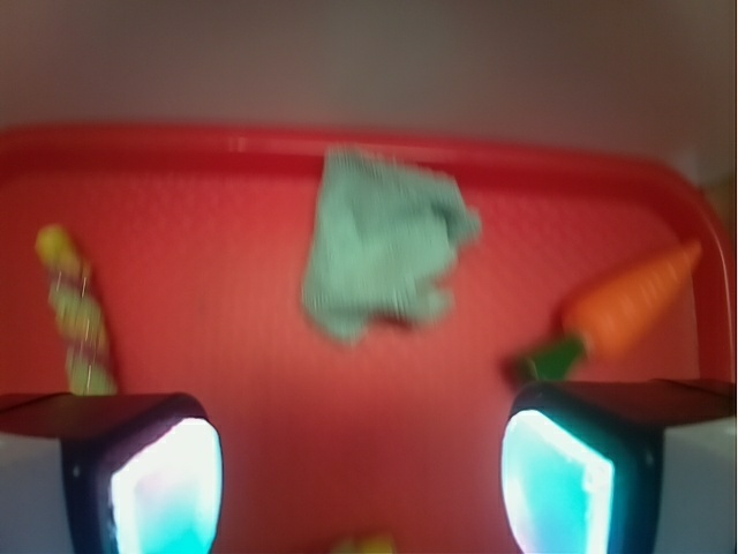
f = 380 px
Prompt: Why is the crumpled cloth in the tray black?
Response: The cloth isn't black; it is a pale green.

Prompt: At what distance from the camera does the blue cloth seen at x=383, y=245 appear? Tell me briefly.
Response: 15.3 cm from the camera.

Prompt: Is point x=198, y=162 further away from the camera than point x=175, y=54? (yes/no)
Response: yes

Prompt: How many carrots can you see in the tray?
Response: There is one carrot in the tray.

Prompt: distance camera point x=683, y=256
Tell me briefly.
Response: Close to 16.9 cm.

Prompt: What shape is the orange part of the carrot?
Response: It is roughly cone-shaped, tapering to a point at one end.

